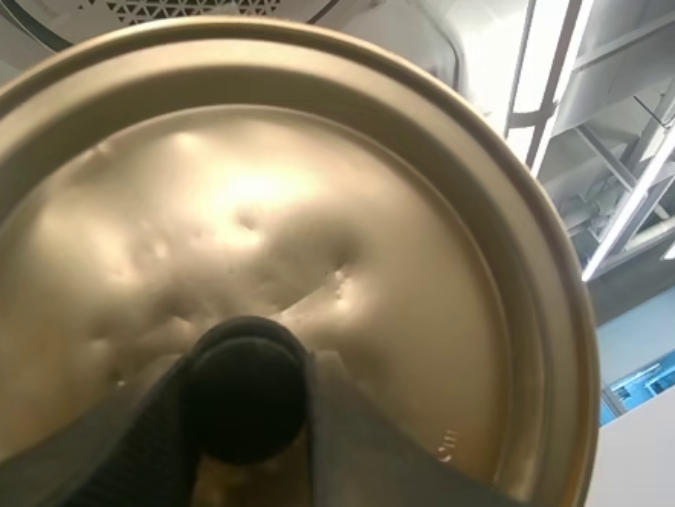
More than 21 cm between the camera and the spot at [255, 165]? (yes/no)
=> no
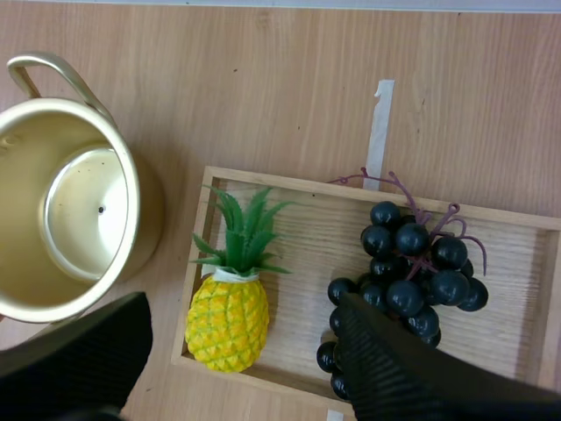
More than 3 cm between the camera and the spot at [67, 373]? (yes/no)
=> yes
